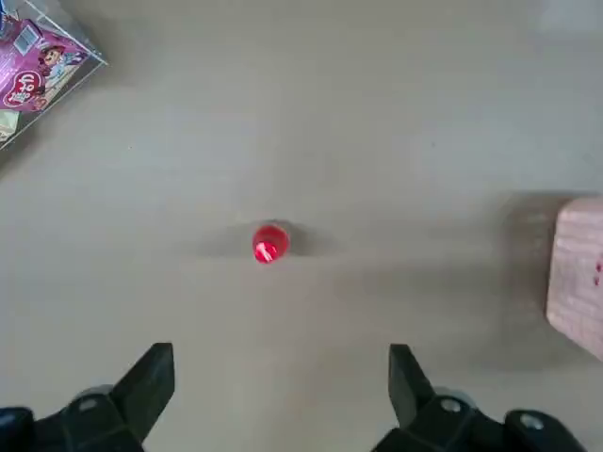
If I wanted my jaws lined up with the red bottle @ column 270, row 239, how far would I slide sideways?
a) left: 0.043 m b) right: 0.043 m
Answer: a) left: 0.043 m
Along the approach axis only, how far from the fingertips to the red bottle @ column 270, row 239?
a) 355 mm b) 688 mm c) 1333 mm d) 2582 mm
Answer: a) 355 mm
